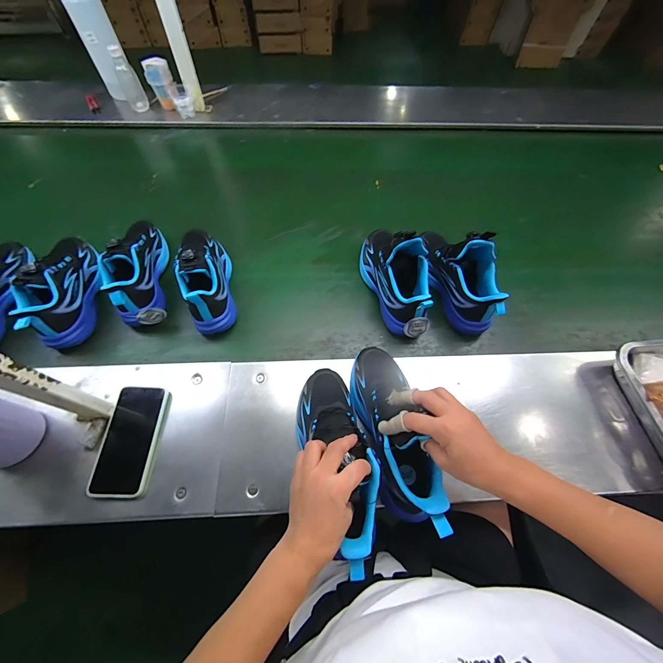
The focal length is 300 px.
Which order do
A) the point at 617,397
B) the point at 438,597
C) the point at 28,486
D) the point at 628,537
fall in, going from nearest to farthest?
the point at 438,597 < the point at 628,537 < the point at 28,486 < the point at 617,397

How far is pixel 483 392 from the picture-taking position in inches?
21.26

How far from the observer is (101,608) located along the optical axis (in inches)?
41.41

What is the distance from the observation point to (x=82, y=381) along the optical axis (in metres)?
0.521

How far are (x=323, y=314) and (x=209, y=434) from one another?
302 mm

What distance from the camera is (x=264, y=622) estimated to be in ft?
0.872

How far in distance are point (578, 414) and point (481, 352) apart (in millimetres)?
185

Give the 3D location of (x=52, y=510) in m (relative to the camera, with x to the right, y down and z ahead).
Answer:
(-0.413, 0.265, 0.445)

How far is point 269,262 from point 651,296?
0.867m

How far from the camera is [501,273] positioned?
68.8cm

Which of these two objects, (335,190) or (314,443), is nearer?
(314,443)

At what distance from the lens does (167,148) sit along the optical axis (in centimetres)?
107.7

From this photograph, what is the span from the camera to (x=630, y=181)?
2.890 feet

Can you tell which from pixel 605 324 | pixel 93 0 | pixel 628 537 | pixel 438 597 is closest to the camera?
pixel 438 597

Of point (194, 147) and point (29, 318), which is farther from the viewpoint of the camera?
point (194, 147)

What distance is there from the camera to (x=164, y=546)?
4.053 feet

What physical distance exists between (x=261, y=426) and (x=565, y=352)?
22.94 inches

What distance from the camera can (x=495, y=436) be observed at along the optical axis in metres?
0.514

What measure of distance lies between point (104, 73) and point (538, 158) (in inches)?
52.53

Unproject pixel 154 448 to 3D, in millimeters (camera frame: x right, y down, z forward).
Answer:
(-275, 181, 468)

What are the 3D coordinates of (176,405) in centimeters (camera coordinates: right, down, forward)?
(-26.2, 12.5, 50.8)

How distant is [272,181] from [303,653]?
0.954m

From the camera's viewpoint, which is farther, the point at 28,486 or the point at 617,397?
the point at 617,397
